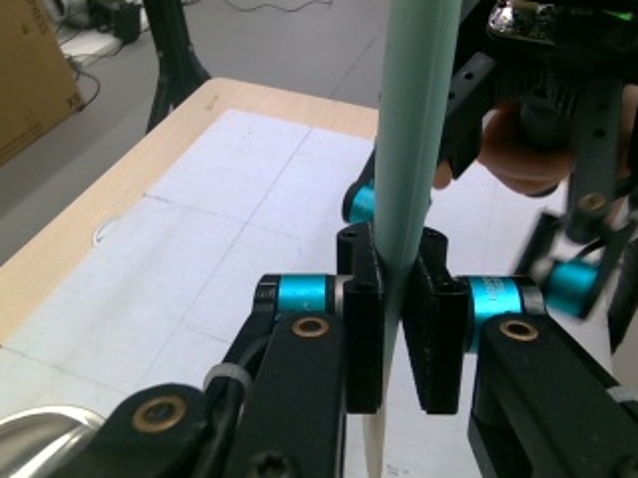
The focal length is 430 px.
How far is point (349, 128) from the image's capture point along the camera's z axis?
0.617 m

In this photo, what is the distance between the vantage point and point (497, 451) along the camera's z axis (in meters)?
0.066

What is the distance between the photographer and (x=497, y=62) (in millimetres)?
153

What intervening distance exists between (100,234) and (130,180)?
0.298ft

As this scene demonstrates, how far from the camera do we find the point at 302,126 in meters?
0.595

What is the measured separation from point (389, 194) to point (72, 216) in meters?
0.519

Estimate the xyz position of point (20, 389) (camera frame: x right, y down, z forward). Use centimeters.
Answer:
(-23.6, 12.0, 35.7)

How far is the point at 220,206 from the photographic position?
0.494m

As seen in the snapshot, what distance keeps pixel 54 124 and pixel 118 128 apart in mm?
233

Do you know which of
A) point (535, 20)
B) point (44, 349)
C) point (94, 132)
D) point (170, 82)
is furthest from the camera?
point (94, 132)

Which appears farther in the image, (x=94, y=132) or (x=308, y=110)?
(x=94, y=132)

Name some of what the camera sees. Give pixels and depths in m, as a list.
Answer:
- spatula (411, 150): 0.075 m

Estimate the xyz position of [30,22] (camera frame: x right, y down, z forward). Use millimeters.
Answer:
(-942, -711, 1471)

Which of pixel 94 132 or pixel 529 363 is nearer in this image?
pixel 529 363

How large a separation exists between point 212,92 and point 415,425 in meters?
0.573

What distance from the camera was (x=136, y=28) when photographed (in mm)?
2119

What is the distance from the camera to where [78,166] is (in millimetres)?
1523

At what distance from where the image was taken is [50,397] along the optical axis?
35.3 cm
